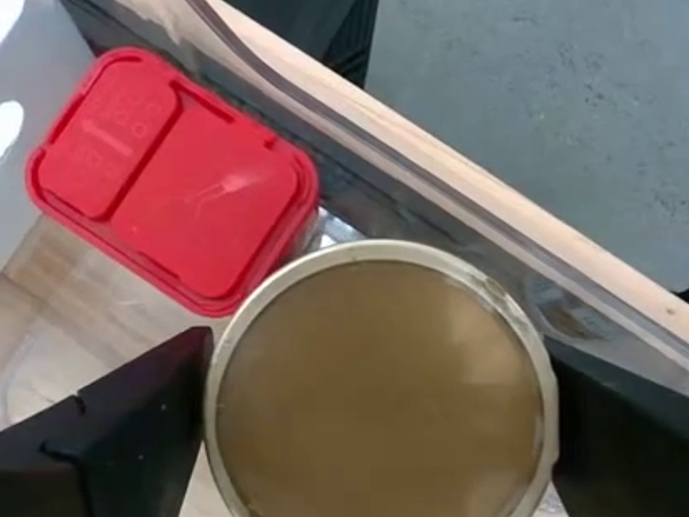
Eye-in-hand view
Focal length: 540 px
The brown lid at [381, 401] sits 85 mm from the camera.
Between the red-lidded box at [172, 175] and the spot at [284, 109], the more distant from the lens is the spot at [284, 109].
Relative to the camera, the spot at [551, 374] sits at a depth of 90 mm.
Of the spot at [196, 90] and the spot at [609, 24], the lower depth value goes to the spot at [196, 90].
